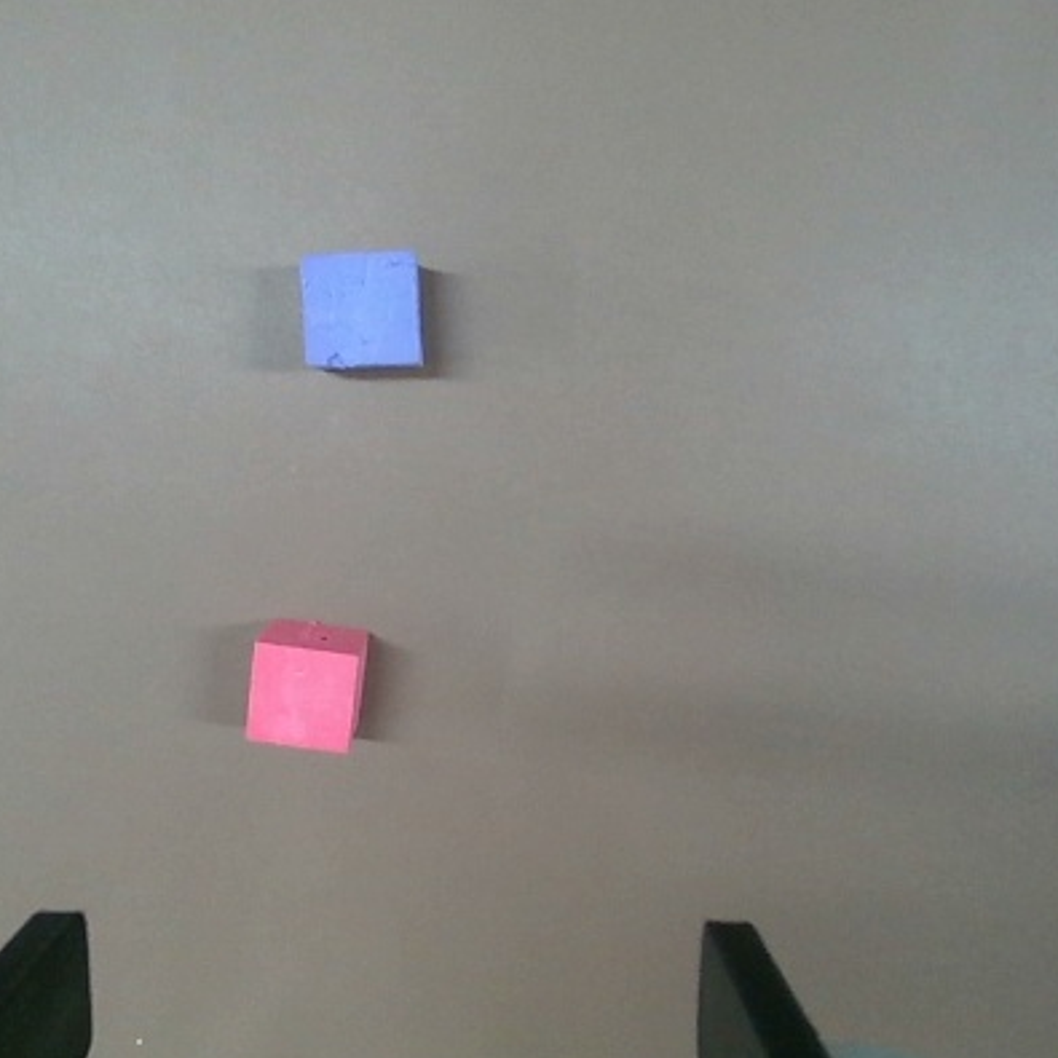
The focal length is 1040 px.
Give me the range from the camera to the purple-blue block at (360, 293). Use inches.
Approximately 21.8 in

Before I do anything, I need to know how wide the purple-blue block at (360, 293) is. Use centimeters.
Approximately 6.2 cm

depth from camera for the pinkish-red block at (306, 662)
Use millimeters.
Approximately 590 mm

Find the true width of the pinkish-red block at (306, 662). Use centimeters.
Approximately 6.2 cm

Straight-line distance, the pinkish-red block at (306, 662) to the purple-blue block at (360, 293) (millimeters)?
Approximately 206 mm

